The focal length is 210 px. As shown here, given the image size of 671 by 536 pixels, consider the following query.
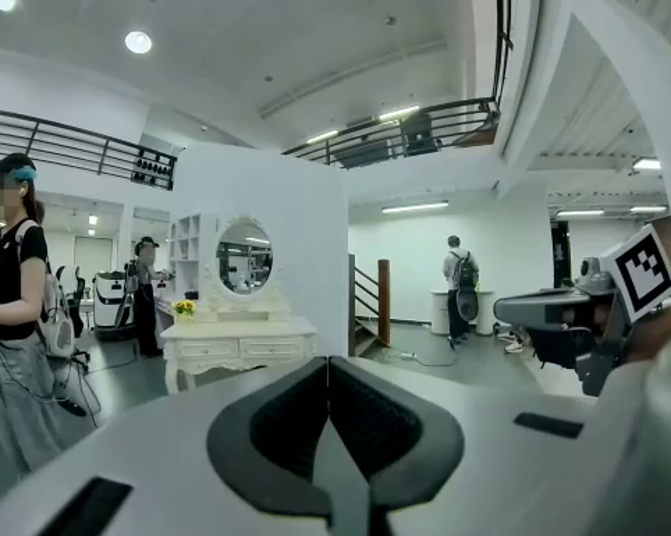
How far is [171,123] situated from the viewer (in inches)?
137.85

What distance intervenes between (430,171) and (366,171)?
102.1 cm

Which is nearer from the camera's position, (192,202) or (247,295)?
(247,295)

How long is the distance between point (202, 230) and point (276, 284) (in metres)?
1.534

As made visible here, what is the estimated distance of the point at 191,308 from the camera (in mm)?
1269

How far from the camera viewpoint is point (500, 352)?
94.50 inches

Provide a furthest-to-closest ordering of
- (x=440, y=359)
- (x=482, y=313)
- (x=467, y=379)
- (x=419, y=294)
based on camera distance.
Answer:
(x=419, y=294) → (x=482, y=313) → (x=440, y=359) → (x=467, y=379)

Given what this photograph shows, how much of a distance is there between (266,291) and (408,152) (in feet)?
9.892

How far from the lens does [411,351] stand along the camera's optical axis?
276.9cm

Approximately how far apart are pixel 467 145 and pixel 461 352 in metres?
3.022

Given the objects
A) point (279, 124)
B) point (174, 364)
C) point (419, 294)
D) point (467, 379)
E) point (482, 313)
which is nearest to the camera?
point (174, 364)

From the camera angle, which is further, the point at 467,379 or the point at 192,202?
the point at 192,202

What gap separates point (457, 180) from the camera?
9.242ft

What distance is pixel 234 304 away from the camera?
1490mm

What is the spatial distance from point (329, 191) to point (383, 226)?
2683 mm

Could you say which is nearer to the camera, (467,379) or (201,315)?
(201,315)

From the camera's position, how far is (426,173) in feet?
9.471

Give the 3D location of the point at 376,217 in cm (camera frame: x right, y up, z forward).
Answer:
(86.8, 105.2, 430.4)

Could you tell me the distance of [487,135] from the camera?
7.847 feet

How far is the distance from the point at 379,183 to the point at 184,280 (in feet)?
10.880

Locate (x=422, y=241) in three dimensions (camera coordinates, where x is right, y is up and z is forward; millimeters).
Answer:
(1711, 511, 3954)

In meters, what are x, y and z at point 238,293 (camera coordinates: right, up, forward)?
(-0.752, -0.201, 1.541)

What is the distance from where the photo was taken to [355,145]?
3396mm
